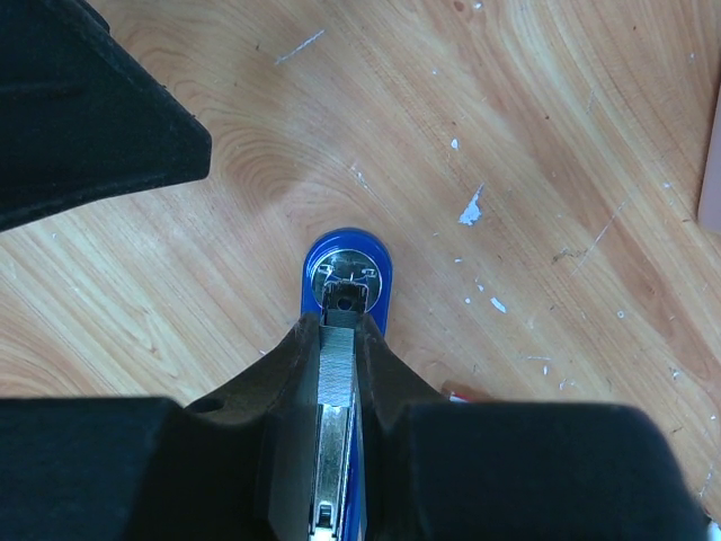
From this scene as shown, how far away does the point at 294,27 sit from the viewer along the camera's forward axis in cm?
16.7

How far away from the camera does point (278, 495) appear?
0.208ft

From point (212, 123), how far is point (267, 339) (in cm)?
9.3

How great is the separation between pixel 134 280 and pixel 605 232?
20.1 cm

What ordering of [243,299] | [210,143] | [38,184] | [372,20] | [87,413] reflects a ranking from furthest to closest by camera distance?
[243,299] > [372,20] > [210,143] > [38,184] > [87,413]

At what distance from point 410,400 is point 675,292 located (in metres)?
0.169

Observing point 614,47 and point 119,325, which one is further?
point 119,325

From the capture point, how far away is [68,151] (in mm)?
86

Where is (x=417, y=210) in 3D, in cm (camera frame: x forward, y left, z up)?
(18.1, -2.5, 2.4)

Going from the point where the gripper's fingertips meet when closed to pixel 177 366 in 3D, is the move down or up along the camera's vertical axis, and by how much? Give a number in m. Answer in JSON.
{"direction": "down", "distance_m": 0.025}

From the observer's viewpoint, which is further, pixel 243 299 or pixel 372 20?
pixel 243 299

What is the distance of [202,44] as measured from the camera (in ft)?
0.551

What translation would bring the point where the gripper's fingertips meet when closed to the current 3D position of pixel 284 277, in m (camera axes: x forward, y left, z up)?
(0.038, 0.024, 0.015)

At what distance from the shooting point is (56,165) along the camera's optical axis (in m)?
0.085

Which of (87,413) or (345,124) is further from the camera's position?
(345,124)

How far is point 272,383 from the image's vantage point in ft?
0.284

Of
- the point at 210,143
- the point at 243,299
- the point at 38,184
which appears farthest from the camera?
the point at 243,299

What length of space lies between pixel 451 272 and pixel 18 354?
19.5 cm

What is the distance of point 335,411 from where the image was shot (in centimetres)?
15.0

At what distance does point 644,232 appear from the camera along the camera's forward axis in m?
0.183

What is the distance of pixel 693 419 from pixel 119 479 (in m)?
0.248

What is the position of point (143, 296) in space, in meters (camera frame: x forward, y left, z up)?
(0.189, 0.092, -0.013)

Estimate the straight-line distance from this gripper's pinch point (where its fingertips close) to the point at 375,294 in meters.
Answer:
0.032

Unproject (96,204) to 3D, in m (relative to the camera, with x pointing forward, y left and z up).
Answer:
(0.181, 0.108, 0.026)

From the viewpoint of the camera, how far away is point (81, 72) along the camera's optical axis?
8.0 cm

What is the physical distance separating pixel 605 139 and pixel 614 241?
0.139ft

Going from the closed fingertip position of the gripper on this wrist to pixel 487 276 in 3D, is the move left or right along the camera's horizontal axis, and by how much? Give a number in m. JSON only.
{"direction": "right", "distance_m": 0.062}
